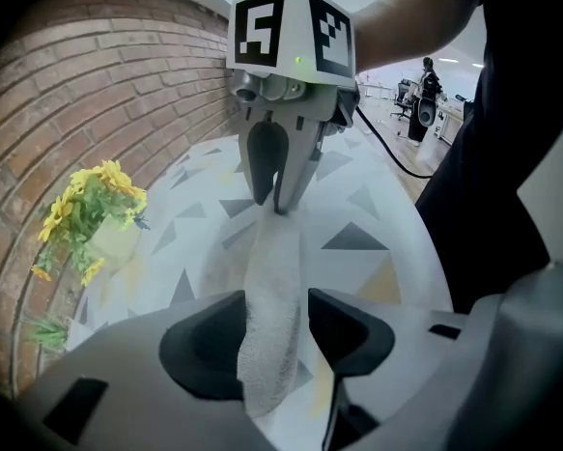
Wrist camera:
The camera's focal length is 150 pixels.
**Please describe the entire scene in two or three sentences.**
A white cloth lies on a table covered with a pattern of grey and yellow triangles, and a gripper bearing black-and-white square markers holds its far end. The dark-tipped jaws of another gripper appear in the foreground on either side of the cloth. Yellow flowers in a pale pot stand on the left beside a brick-patterned wall, while a person in dark trousers is partly visible on the right.

**Give me the range from the camera to the towel @ 268,261. (Unit: cm)**
It's about 12.4 centimetres away.

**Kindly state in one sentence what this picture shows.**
The picture shows two grippers positioned at a long white cloth on a table with a triangle pattern, next to a brick-patterned wall and a pot of yellow flowers.

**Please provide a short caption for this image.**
Two grippers handling a white cloth

**what is distance of the spot at 408,277 to the camera
(Unit: cm)**
The spot at 408,277 sits about 12.7 centimetres away.

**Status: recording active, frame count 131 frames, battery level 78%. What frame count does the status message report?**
131 frames

